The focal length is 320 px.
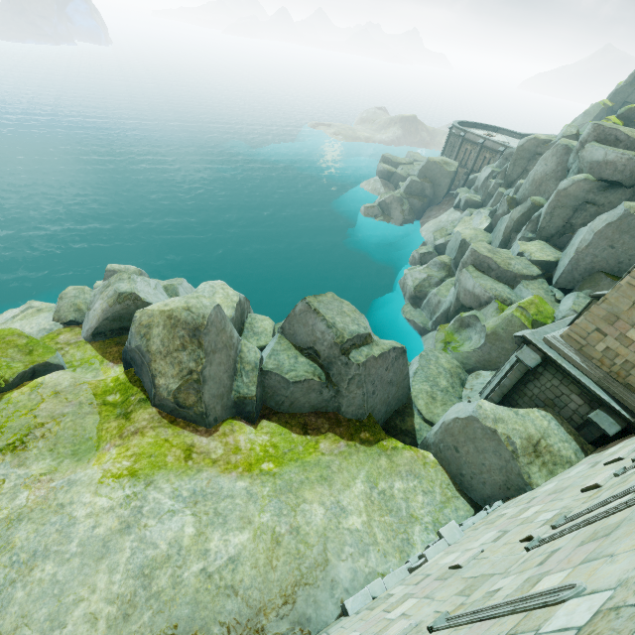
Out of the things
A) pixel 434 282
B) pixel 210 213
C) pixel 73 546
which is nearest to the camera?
pixel 73 546

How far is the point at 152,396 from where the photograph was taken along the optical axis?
1291 cm

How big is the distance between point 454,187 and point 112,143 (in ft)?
254

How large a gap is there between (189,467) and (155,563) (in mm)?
2903

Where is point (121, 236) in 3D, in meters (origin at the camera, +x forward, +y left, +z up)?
(43.50, 26.85, 11.08)

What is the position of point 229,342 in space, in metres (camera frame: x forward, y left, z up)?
(14.92, 4.13, -1.19)

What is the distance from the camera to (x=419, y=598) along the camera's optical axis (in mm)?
7531

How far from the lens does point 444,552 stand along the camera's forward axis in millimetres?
10531

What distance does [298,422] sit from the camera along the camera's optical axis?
51.3 ft

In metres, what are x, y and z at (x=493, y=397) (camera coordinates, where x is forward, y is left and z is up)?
(16.84, -9.34, -4.24)

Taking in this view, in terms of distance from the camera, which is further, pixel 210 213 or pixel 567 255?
pixel 210 213

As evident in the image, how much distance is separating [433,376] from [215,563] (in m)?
15.5

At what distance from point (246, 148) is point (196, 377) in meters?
75.6

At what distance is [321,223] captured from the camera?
193ft

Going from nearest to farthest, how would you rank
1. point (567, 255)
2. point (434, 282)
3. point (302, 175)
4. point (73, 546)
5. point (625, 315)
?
1. point (73, 546)
2. point (625, 315)
3. point (567, 255)
4. point (434, 282)
5. point (302, 175)

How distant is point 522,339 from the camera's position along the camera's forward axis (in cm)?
1557

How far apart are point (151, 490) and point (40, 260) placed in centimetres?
4090

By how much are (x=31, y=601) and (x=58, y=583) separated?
1.86 feet

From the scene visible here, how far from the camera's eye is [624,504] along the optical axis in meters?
5.04

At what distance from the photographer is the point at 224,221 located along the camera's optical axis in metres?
57.6

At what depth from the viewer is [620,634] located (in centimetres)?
218

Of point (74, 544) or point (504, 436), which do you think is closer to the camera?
point (74, 544)
